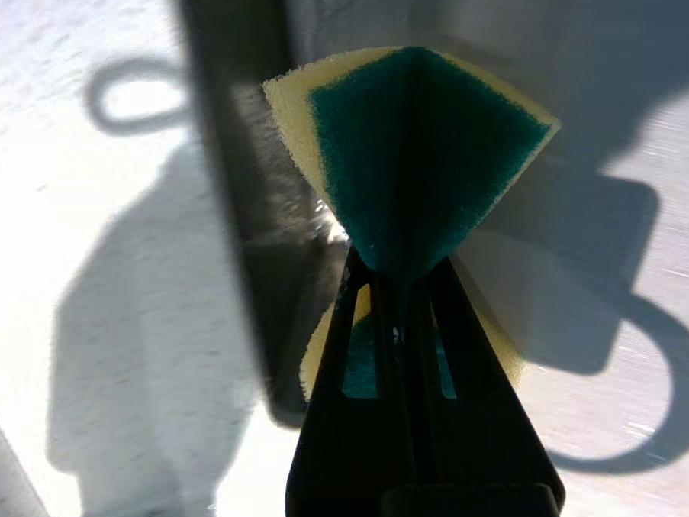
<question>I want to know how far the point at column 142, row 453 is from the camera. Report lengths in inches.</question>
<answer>roughly 11.7 in</answer>
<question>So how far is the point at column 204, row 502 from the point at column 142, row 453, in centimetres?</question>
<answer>roughly 5.2 cm</answer>
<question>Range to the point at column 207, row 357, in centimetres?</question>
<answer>roughly 26.4 cm</answer>
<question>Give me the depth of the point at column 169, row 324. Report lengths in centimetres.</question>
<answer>roughly 25.6 cm</answer>
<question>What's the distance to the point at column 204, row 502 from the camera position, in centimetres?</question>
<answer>roughly 31.3 cm</answer>
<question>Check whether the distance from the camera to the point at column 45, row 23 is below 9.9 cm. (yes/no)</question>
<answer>no</answer>
